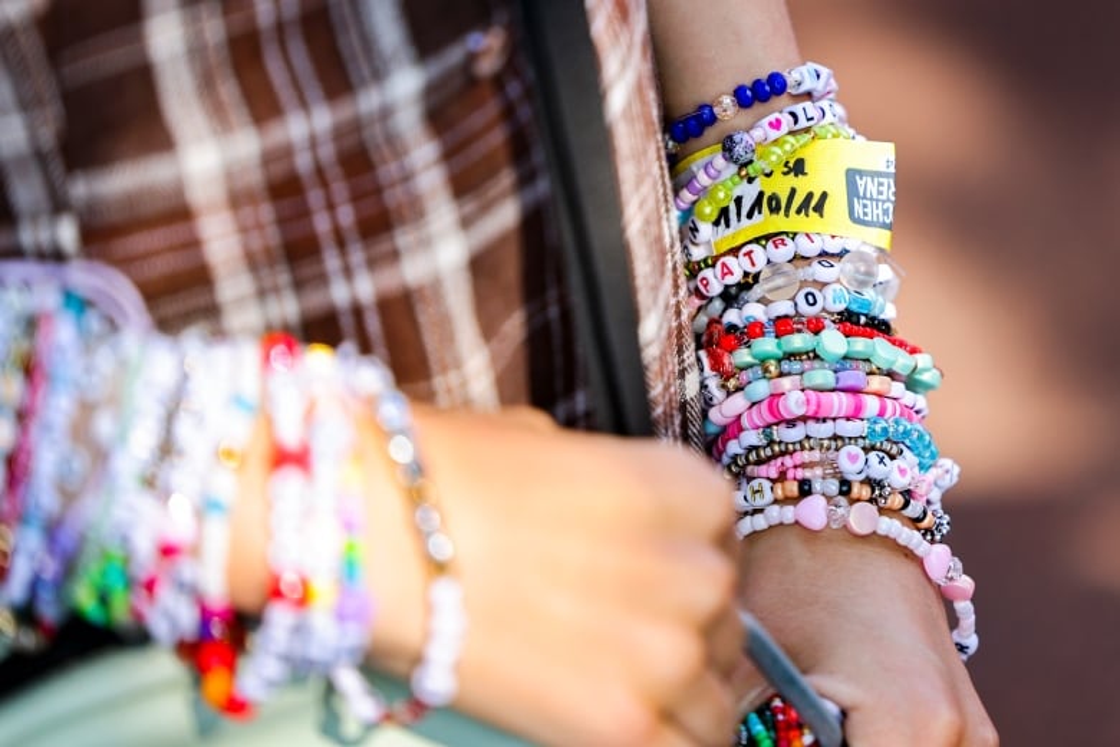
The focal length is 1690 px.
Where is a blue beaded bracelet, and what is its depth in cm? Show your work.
Position in the image: (751, 96)
Endpoints: (666, 134), (830, 71)
Size in pixels = √((830 - 666)² + (134 - 71)²) = 176 px
True size ≈ 5.0 cm
Distance from the camera = focal length × true size / size in pixels = 1690 × 5.0 / 176 = 48.0 cm
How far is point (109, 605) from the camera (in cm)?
33.8
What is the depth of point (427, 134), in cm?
36.4
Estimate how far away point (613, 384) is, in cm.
39.8
